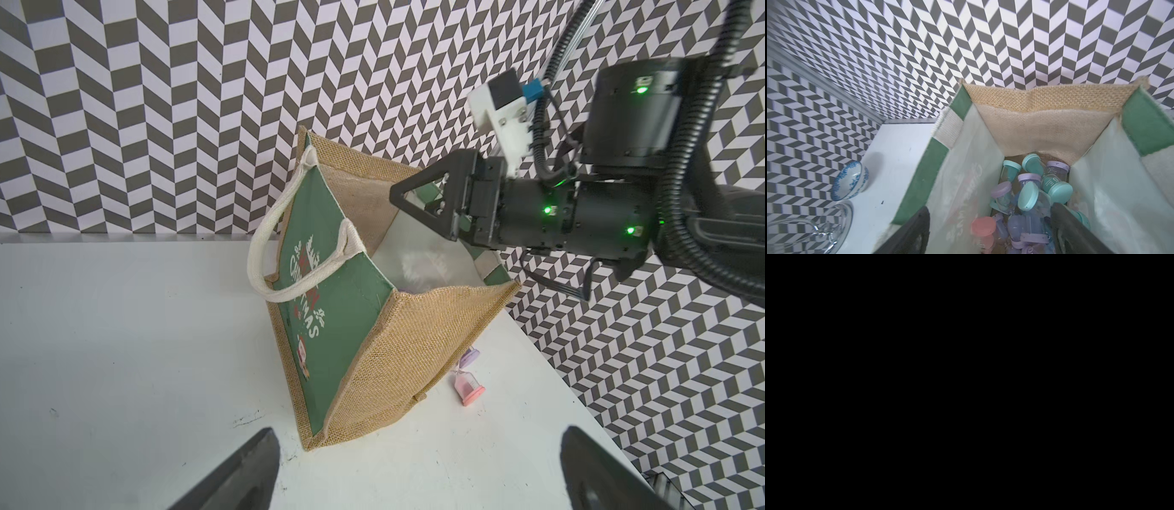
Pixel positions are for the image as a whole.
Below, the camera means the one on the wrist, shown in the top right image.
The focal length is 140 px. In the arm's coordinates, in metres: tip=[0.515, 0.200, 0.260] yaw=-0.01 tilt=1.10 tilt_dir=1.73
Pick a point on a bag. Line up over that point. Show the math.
Bag: pixel (1042, 109)
Where the gripper would land: (1015, 228)
Error right in the picture ≈ 0.063 m
Error up in the picture ≈ 0.098 m
Picture right, in the arm's axes = (cos(yaw), sin(yaw)) = (cos(-0.01), sin(-0.01)) = (1.000, -0.010)
Picture up, in the arm's axes = (-sin(yaw), cos(yaw)) = (0.010, 1.000)
Move = error right · picture right + error up · picture up = 0.063 · (1.000, -0.010) + 0.098 · (0.010, 1.000) = (0.064, 0.097) m
Goal = tip + move = (0.515, 0.200) + (0.064, 0.097) = (0.579, 0.297) m
Distance to move = √(0.064² + 0.097²) = 0.116 m
Lined up to begin with (within 0.02 m)? 0.116 ≥ 0.02, so no
